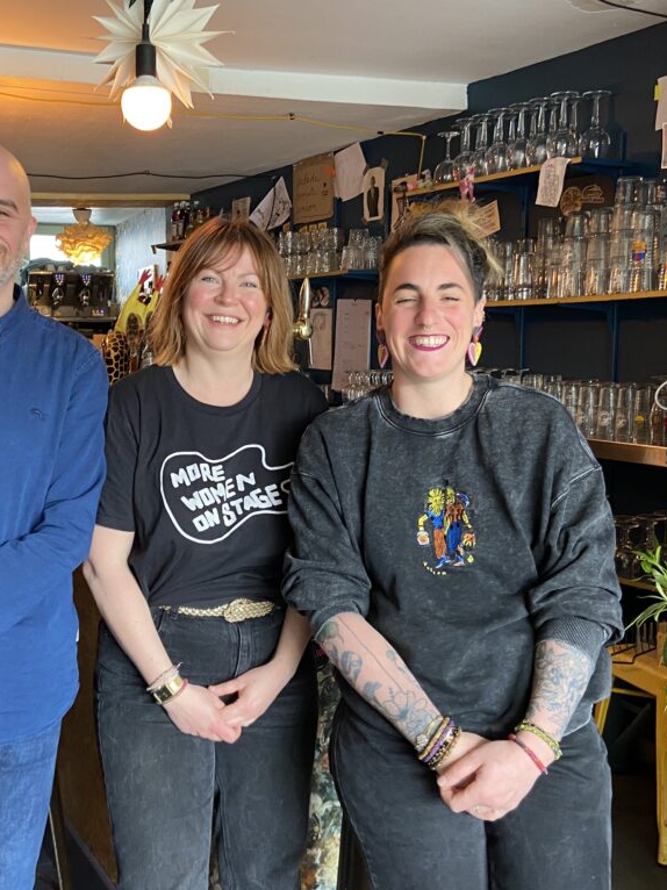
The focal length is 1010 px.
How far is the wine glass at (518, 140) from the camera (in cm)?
382.0
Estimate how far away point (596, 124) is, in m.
3.611
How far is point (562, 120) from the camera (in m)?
3.664
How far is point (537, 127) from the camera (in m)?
3.738
